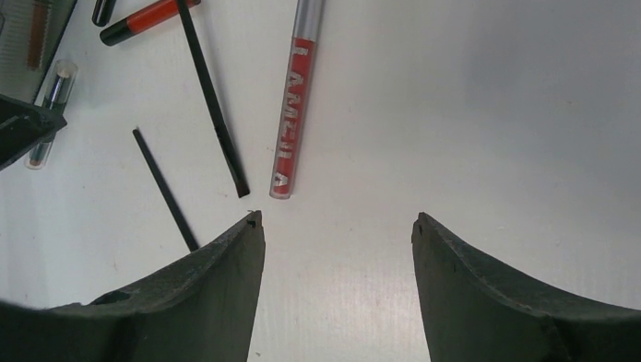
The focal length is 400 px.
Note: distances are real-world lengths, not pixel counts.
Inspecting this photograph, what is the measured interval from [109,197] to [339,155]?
24.0cm

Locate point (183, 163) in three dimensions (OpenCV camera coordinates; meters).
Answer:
(-0.101, -0.013, 0.301)

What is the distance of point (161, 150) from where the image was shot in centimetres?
31.3

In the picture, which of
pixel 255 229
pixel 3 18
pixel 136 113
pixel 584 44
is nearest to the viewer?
pixel 255 229

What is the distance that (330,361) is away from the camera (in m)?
0.246

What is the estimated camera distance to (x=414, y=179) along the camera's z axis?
20.3 centimetres

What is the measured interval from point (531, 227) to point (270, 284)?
0.540ft

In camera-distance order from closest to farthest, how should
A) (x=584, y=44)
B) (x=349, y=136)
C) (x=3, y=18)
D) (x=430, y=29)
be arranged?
(x=584, y=44), (x=430, y=29), (x=349, y=136), (x=3, y=18)

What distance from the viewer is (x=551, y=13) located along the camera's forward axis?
0.530 feet

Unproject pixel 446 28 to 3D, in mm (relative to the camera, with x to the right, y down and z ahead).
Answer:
(61, -74, 186)

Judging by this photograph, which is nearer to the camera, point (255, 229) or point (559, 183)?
point (255, 229)

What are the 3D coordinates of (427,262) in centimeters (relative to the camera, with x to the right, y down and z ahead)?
(3.3, 2.5, 12.2)

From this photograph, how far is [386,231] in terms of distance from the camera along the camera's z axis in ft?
0.707

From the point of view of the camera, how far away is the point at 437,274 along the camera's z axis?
11.0 cm

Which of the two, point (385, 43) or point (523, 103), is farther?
point (385, 43)

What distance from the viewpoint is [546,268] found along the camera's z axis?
0.173m

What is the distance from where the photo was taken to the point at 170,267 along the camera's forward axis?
96 millimetres

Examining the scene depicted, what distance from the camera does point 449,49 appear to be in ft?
0.611

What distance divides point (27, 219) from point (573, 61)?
53.0 centimetres

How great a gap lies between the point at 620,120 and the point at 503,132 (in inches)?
1.77

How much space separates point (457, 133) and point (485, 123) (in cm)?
1.3

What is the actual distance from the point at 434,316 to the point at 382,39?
14.5 centimetres

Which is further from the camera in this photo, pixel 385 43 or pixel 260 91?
pixel 260 91
